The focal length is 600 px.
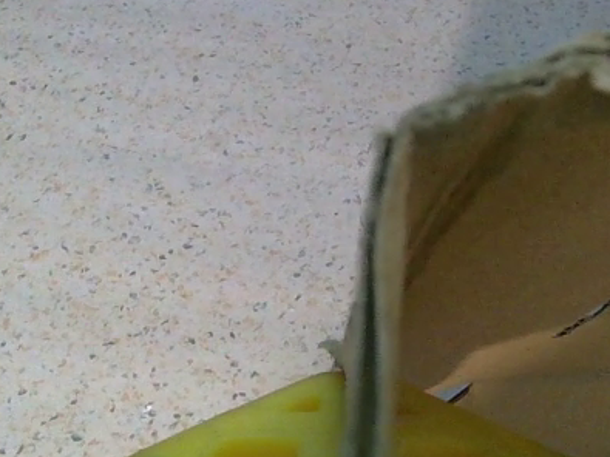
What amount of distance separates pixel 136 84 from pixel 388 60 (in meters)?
0.148

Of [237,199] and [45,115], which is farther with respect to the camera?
[45,115]

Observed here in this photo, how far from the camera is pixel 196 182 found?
30.6cm

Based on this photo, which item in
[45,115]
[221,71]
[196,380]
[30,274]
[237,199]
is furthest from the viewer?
[221,71]

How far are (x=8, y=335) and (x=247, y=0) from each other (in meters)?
0.242

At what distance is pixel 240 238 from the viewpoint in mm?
290

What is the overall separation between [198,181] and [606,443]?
0.699 feet

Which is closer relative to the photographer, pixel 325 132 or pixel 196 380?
pixel 196 380

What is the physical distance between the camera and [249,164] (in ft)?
1.027

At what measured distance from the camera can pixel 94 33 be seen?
0.360m

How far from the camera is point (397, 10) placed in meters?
0.384

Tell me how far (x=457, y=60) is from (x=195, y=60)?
15.9 cm

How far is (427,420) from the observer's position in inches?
2.97

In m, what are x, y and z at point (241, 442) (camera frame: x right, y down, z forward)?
(-0.007, 0.025, 0.073)

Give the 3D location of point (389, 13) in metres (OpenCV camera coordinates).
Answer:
(0.056, -0.141, 0.382)

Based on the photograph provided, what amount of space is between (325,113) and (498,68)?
116mm

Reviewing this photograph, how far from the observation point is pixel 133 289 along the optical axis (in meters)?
0.274

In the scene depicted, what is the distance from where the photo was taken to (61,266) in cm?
27.9

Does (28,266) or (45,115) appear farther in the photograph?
(45,115)

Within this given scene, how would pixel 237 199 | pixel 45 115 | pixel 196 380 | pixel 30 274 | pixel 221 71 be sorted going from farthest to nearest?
pixel 221 71 → pixel 45 115 → pixel 237 199 → pixel 30 274 → pixel 196 380

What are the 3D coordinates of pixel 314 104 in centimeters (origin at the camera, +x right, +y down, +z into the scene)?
(0.6, -7.0, 33.7)

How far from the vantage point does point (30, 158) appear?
0.310 meters

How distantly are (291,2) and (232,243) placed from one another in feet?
0.597
